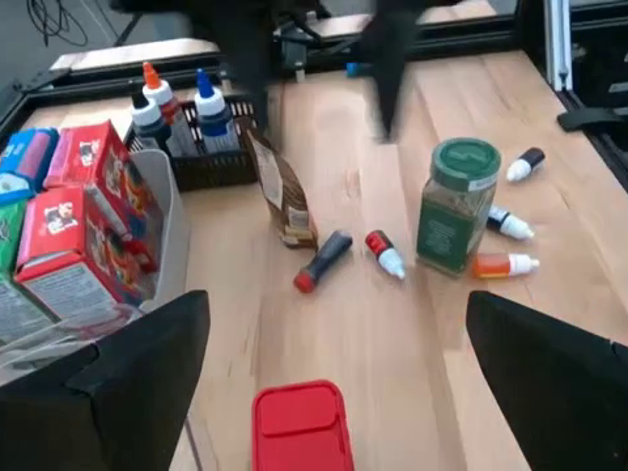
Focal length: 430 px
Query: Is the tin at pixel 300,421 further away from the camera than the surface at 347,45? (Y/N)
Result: N
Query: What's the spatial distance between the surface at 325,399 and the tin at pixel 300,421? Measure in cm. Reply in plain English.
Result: The distance is about 1.7 centimetres.
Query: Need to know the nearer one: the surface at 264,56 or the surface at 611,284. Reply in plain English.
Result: Going with the surface at 264,56.
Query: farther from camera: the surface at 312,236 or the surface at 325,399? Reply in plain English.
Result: Farther: the surface at 312,236
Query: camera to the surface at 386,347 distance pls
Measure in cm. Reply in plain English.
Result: The camera is 32.1 centimetres from the surface at 386,347.
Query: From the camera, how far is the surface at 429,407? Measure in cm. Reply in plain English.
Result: It's roughly 28.9 centimetres from the lens.
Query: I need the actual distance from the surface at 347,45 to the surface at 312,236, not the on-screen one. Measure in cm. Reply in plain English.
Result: Somewhere around 35.1 centimetres.
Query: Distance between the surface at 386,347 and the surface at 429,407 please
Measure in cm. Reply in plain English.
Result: Estimated: 5.2 centimetres.
